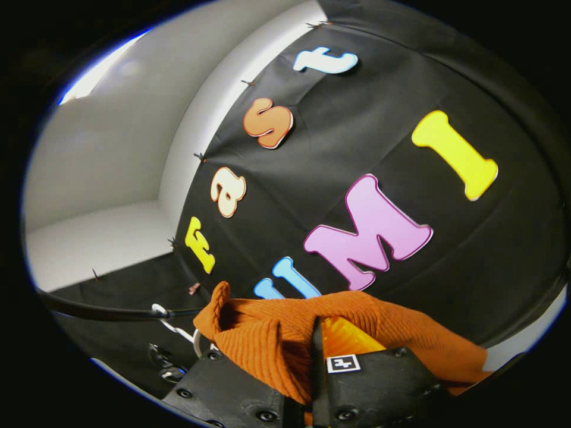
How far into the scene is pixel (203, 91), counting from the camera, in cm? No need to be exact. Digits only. 132
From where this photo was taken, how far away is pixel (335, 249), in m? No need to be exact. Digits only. 0.56
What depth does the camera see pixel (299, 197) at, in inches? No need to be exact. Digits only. 24
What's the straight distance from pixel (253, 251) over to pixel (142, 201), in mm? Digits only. 1799
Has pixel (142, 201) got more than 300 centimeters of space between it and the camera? no
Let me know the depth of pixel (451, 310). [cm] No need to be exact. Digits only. 35
